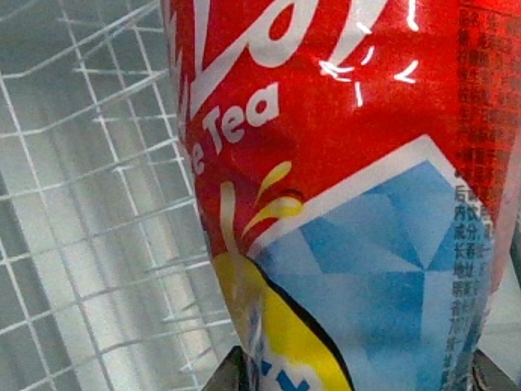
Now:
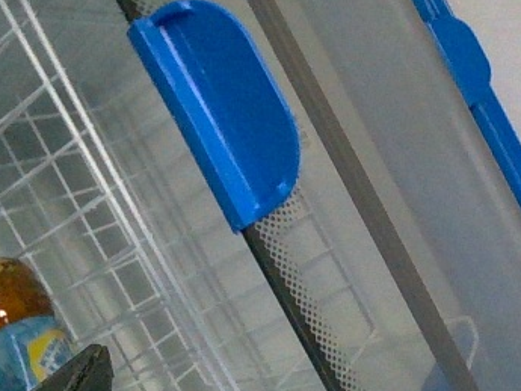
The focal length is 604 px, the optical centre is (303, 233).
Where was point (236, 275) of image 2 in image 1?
hidden
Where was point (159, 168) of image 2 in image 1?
hidden
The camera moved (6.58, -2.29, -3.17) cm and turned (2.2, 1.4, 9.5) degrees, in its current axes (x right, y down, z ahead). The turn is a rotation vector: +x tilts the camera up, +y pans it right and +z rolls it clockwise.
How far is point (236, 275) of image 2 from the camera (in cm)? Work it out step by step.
Match in image 1: hidden, so can't triangulate
Depth by eye: about 62.5 cm
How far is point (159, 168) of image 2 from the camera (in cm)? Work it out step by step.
Match in image 1: hidden, so can't triangulate
Depth by eye: about 63.3 cm
